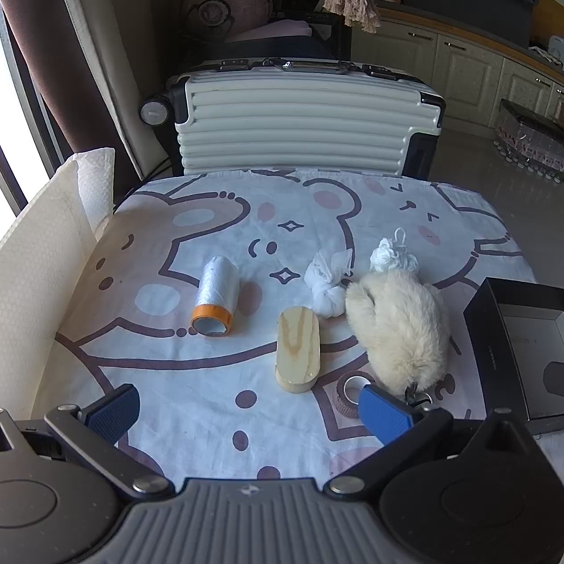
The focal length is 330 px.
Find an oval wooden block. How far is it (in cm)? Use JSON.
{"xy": [298, 348], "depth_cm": 33.2}
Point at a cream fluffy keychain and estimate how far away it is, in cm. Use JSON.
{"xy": [401, 328], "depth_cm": 29.0}
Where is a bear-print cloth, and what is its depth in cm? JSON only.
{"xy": [294, 216], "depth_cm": 49.3}
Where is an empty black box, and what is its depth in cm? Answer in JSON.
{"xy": [491, 359], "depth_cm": 29.4}
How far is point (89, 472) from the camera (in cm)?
6.0
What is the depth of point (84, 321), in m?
0.411
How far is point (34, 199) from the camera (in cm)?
34.7
